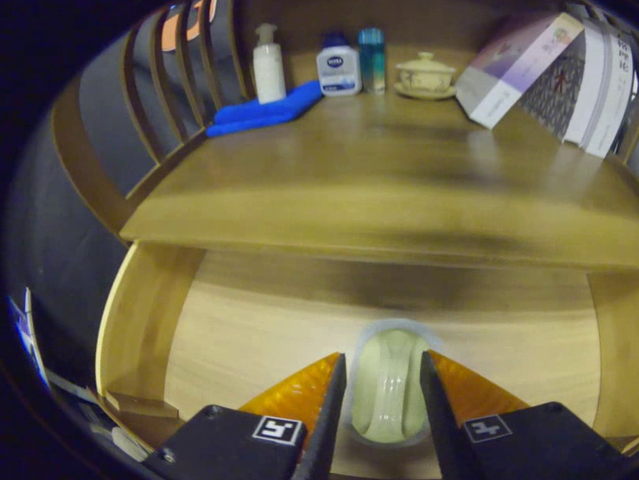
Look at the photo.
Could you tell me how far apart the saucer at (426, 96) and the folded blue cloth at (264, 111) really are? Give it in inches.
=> roughly 8.1 in
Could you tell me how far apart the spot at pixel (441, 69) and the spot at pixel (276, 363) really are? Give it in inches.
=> roughly 16.3 in
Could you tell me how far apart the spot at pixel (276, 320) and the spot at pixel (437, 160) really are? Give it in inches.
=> roughly 8.3 in
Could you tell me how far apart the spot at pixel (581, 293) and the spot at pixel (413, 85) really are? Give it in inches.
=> roughly 13.9 in
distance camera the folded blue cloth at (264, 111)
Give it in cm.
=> roughly 27.9 cm
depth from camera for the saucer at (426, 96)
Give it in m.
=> roughly 0.258 m
